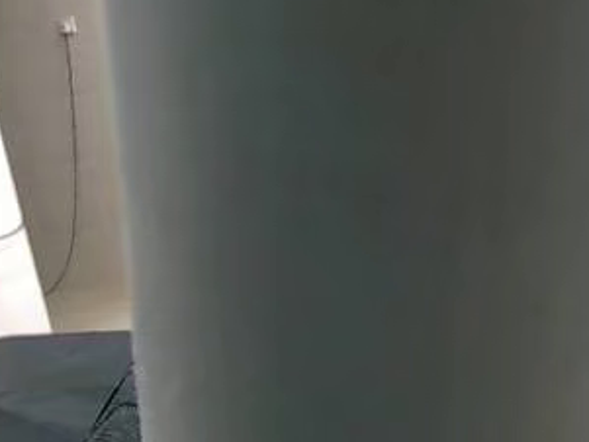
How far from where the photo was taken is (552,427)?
5.1 centimetres

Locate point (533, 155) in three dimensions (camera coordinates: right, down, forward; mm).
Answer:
(14, -4, 46)

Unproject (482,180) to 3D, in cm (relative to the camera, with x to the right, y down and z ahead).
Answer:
(1.1, -0.2, 4.6)

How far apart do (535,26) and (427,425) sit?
25mm

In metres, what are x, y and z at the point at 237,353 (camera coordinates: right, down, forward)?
(-0.004, 0.009, 0.052)

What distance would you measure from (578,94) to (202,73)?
0.022 meters

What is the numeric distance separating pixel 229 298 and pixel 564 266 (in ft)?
0.068

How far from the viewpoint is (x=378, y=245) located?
0.048 metres

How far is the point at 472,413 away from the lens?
0.166 ft

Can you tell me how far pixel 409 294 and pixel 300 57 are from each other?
0.051 ft

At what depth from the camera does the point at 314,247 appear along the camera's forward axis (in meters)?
0.048

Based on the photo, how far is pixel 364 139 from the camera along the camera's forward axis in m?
0.046

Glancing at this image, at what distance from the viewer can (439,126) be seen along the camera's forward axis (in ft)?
0.149

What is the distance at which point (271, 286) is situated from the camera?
5.0 centimetres

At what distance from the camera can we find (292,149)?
47mm

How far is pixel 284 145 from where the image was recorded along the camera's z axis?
4.7 centimetres
